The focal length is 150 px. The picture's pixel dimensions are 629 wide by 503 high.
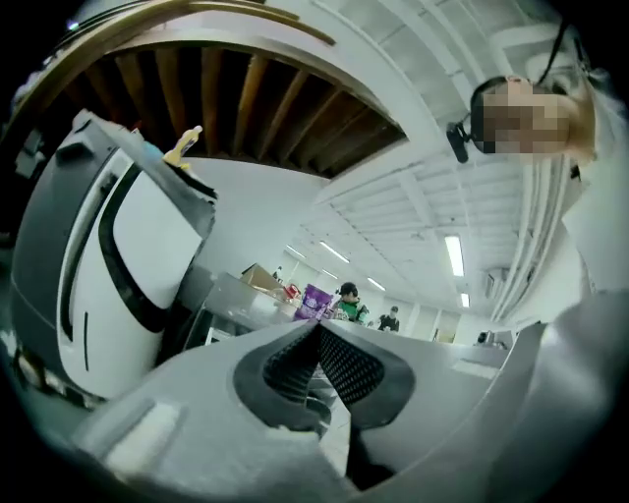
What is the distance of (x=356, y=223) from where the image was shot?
307.5cm

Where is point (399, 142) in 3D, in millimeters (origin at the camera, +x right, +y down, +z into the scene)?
(777, -982, 1110)

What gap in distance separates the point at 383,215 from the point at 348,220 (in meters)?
0.862

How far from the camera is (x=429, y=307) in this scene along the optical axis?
3858 mm

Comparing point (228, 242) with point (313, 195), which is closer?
point (228, 242)

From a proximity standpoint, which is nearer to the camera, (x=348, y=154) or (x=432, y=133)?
(x=432, y=133)

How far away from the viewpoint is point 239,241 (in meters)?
1.553

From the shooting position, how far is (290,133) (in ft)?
3.879

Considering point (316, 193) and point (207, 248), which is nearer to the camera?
point (207, 248)

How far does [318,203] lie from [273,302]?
2.211 m

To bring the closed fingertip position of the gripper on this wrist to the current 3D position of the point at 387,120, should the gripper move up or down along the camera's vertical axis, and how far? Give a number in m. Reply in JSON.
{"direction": "up", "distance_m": 1.077}

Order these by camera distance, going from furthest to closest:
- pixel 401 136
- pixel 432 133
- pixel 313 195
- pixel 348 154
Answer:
pixel 313 195, pixel 348 154, pixel 401 136, pixel 432 133

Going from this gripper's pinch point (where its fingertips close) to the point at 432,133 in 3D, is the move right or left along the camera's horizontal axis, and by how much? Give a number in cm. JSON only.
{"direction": "right", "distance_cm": 91.0}

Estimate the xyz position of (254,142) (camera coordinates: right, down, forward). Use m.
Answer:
(-0.638, -1.080, 1.275)

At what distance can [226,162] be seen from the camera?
1.383 m

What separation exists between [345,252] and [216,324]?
4.407m

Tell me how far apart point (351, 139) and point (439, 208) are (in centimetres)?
146.6

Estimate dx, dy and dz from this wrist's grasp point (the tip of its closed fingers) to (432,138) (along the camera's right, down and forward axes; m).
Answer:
(0.929, -0.939, 0.734)

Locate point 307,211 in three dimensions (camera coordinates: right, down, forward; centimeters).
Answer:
(-12.6, -50.1, 201.3)

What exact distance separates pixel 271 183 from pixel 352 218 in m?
1.835

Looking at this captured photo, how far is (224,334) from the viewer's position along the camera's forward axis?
28.2 centimetres

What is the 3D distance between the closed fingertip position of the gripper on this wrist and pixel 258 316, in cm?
38.4

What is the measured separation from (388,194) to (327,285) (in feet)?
14.644

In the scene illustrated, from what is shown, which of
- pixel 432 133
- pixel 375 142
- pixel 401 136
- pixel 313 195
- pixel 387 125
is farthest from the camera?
pixel 313 195

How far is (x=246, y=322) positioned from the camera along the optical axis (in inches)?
12.67

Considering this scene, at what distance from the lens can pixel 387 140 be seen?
1.232 m

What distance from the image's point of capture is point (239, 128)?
100.0 centimetres
